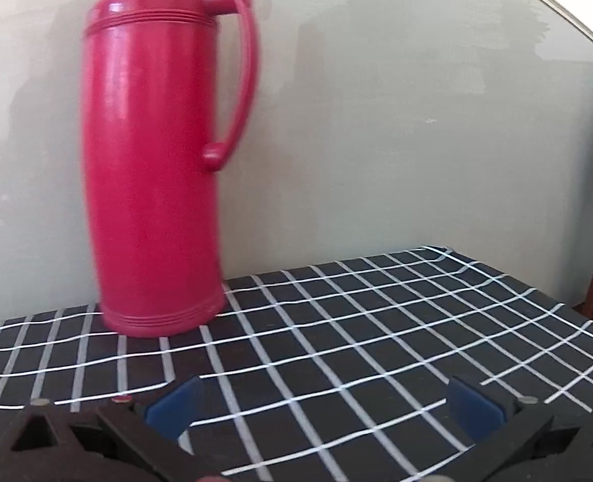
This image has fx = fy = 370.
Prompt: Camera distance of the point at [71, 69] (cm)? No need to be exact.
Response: 33 cm

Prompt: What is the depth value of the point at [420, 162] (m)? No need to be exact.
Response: 0.55 m

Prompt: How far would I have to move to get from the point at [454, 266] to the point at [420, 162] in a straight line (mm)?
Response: 167 mm

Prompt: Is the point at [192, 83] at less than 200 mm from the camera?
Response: no

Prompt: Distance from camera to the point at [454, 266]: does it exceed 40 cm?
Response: yes

